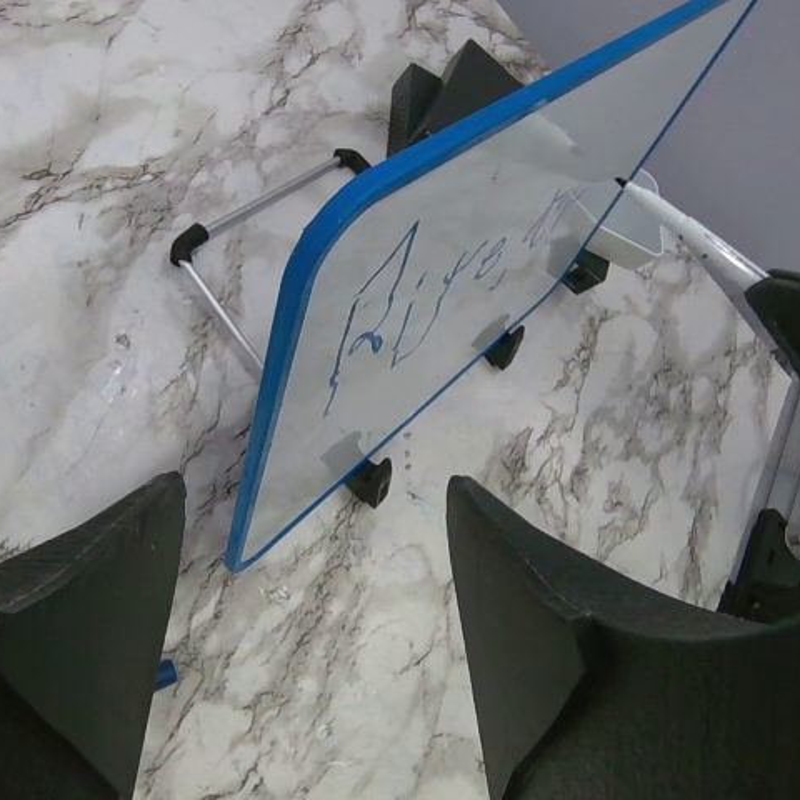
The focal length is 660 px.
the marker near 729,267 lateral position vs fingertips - 17.0 cm to the right
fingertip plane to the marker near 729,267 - 14.0 cm
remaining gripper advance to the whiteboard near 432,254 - 7.6 cm
